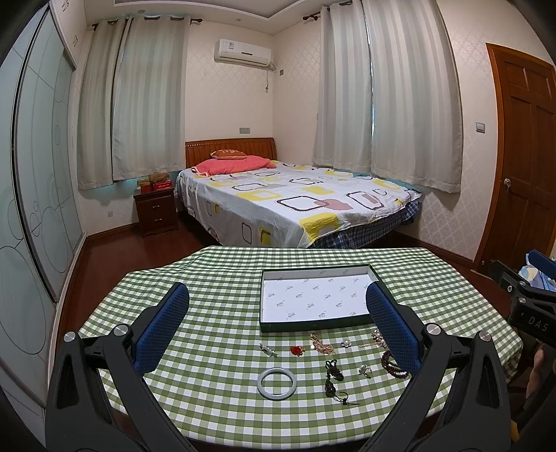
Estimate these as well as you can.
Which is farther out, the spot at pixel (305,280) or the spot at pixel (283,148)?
Of the spot at pixel (305,280) and the spot at pixel (283,148), the one with the larger depth is the spot at pixel (283,148).

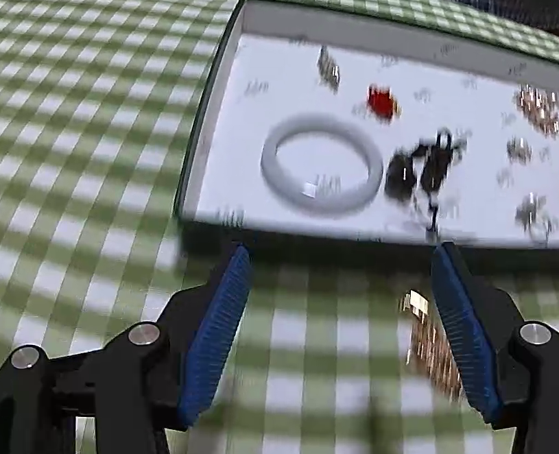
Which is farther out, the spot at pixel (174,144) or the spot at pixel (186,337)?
Of the spot at pixel (174,144) and the spot at pixel (186,337), the one with the larger depth is the spot at pixel (174,144).

